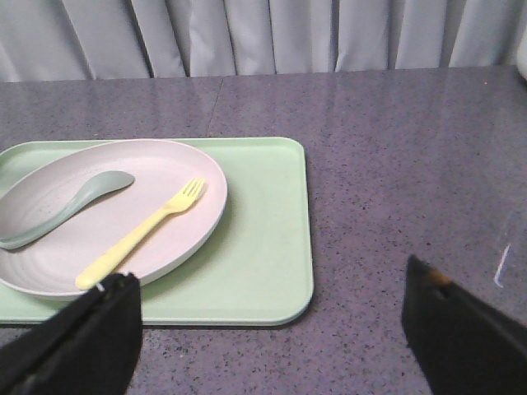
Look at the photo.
[request] Along the line the hand is pointing, how far ahead of the fingertips does the spoon at (x=104, y=183) lie? Round it. Write numbers in words.
[reply] Thirty-one centimetres
[request] Looking down from my wrist, is the spoon at (x=104, y=183) off to my left? Yes or no?
[reply] Yes
[request] Are you pointing at the tray at (x=249, y=276) closely enough that the miss is under 5 centimetres? Yes or no?
[reply] No
[request] Quick sanity check: is the plate at (x=43, y=269) closer than 20 centimetres to the end effector tips? Yes or no?
[reply] No
